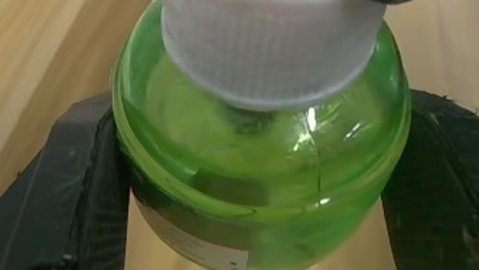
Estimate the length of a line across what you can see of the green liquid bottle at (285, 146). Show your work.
Physical size ~ 3.6 cm
Opposite edges: (117, 125), (397, 161)
Size in pixels = sqrt((397 - 117)**2 + (161 - 125)**2) = 282 px
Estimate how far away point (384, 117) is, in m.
0.070
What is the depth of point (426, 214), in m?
0.072
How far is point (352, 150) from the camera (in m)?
0.068
